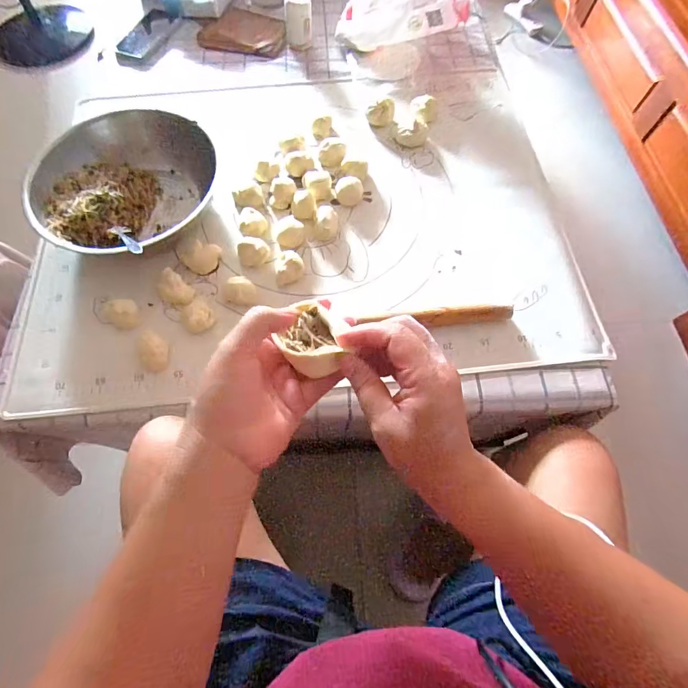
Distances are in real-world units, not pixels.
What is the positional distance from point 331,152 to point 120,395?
480 mm

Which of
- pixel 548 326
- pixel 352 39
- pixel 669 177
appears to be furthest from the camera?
pixel 669 177

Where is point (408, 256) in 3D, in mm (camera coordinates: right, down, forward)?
(93, -130, 588)

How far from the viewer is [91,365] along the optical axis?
1.634 ft

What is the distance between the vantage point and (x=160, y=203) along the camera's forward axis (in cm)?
60.0

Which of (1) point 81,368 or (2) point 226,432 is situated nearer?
(2) point 226,432

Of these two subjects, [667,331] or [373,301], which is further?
[667,331]

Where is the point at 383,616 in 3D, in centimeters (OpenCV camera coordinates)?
(3.6, 25.9, 39.7)

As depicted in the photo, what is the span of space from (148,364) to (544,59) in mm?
1862

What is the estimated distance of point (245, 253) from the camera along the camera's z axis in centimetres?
54.8

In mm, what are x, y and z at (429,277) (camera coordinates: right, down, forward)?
(121, -97, 582)

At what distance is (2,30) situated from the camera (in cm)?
142.1

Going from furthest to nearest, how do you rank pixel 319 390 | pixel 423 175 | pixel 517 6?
pixel 517 6 > pixel 423 175 > pixel 319 390

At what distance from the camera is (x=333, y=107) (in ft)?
2.28

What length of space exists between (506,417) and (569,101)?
4.692 feet

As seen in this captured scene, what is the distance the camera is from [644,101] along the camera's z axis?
45.18 inches

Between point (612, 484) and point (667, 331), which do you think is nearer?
point (612, 484)

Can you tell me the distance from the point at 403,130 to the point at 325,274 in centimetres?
30.0

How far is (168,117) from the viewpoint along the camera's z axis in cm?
58.3

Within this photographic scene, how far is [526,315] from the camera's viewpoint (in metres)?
0.56

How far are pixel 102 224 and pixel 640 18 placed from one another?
151.3 centimetres

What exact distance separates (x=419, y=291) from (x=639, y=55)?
1.20 metres

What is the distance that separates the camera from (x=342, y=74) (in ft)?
2.42
